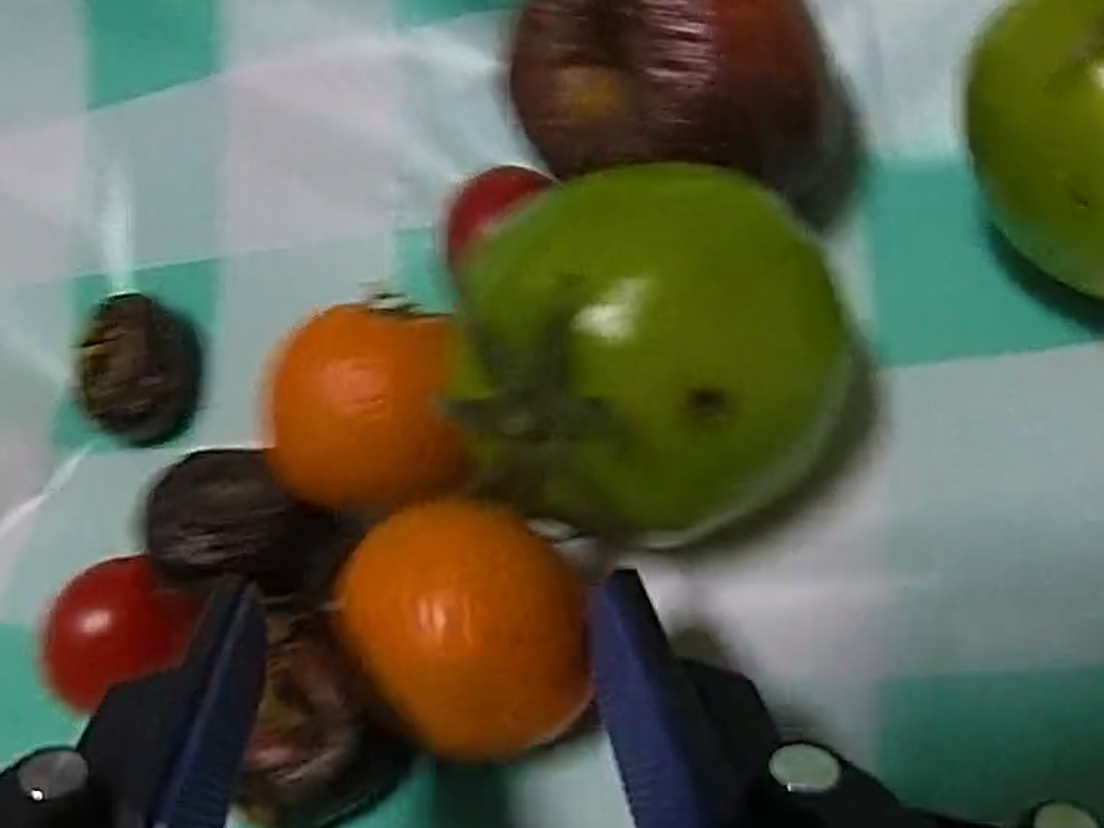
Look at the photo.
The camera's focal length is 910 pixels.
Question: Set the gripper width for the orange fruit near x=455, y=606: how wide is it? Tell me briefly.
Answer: Just about 3.2 cm.

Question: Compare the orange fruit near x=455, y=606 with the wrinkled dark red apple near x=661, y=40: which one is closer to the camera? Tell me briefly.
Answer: The orange fruit, by the look of it.

